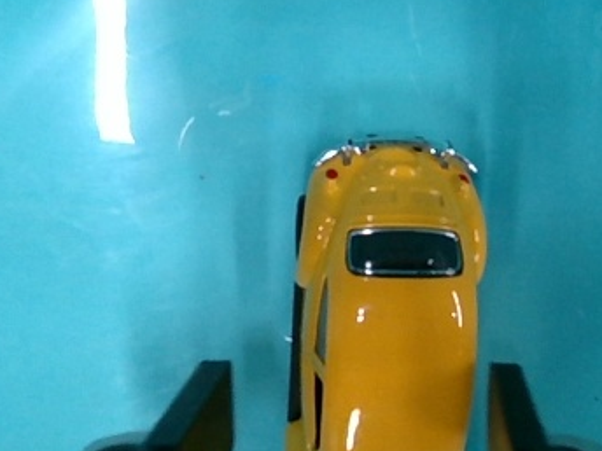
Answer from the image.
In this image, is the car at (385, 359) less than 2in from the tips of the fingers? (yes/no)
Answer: yes
